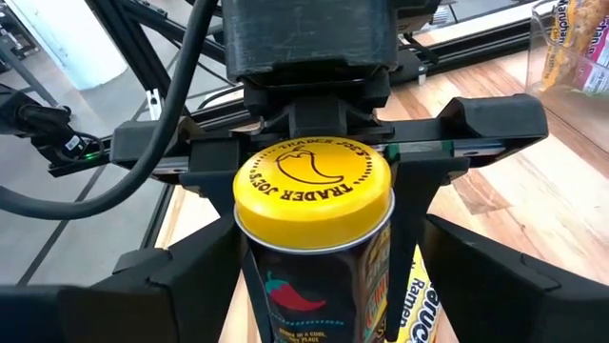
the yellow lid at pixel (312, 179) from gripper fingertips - 2.8 cm
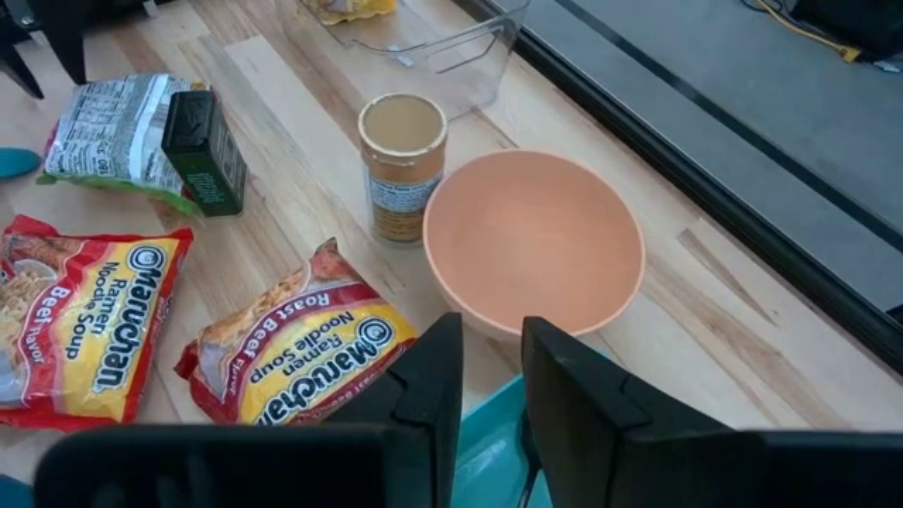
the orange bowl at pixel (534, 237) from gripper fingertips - 26.9 cm
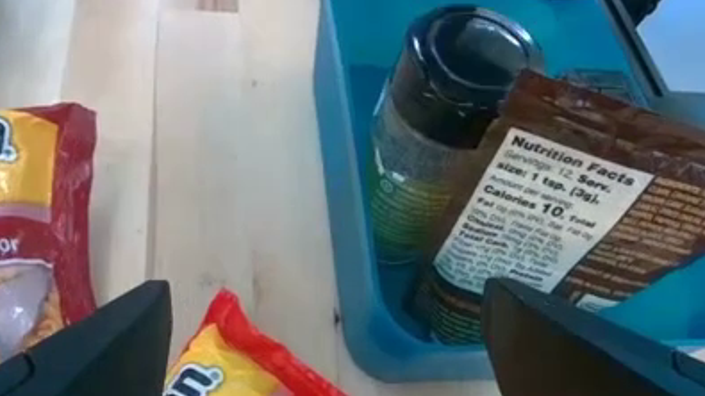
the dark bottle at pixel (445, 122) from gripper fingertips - 9.1 cm
